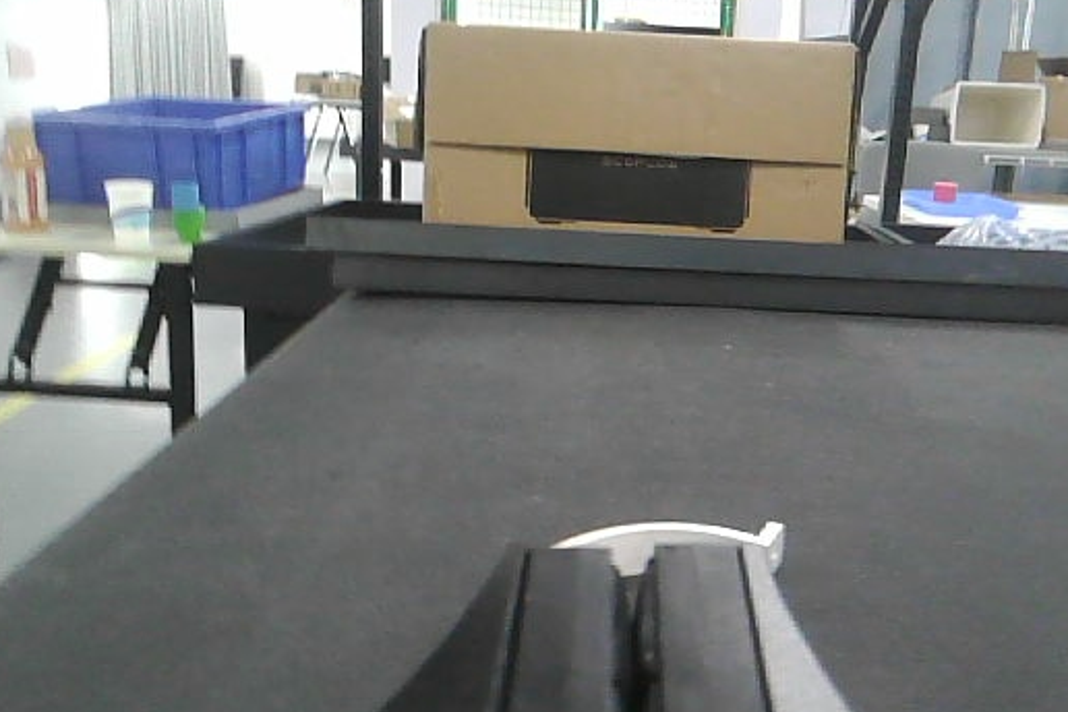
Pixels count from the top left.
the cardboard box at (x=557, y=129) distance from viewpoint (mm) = 1103
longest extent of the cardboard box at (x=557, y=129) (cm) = 46.7
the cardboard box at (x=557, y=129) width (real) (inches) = 8.3
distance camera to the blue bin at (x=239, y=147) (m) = 1.743
